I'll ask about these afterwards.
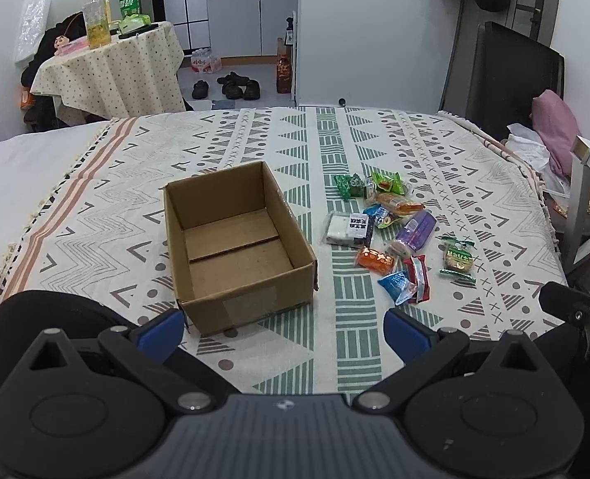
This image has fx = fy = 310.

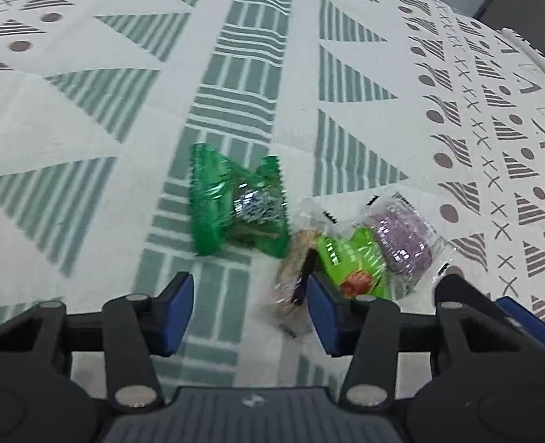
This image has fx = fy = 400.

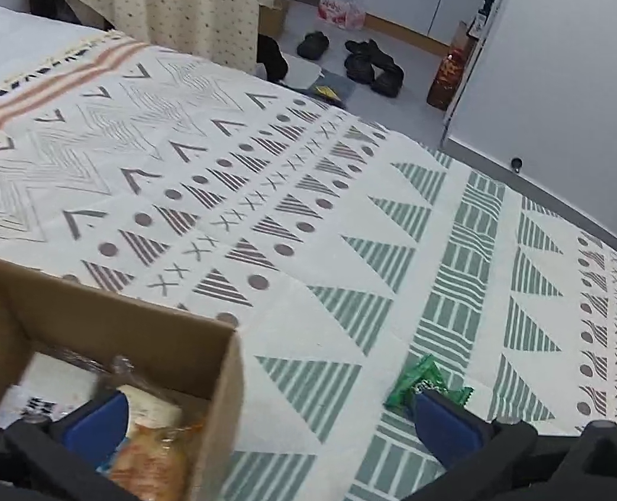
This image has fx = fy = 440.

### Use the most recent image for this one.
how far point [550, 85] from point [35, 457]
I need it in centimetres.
Approximately 154.4 cm.

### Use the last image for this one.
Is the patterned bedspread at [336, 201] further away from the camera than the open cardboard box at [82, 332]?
Yes.

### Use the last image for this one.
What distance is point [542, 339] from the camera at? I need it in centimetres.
38.3 cm from the camera.

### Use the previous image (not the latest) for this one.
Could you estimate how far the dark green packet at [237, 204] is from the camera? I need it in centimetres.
17.5 cm from the camera.

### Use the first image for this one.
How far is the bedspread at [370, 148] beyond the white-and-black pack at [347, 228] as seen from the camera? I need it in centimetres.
Close to 21.1 cm.

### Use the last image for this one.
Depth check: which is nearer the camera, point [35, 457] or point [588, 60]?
Point [35, 457] is nearer the lens.

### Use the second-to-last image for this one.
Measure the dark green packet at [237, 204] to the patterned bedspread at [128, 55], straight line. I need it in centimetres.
Approximately 14.7 cm.

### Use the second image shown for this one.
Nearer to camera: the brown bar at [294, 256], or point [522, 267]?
It looks like the brown bar at [294, 256] is nearer.

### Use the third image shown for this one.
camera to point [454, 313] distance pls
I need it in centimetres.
Close to 38.2 cm.

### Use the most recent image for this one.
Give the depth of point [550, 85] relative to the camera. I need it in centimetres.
I'd estimate 121.3 cm.

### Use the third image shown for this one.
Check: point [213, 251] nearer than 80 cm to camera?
Yes.

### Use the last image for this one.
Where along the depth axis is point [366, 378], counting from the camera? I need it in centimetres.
31.2 cm, roughly.

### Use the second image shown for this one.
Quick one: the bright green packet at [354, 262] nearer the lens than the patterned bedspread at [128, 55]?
Yes.

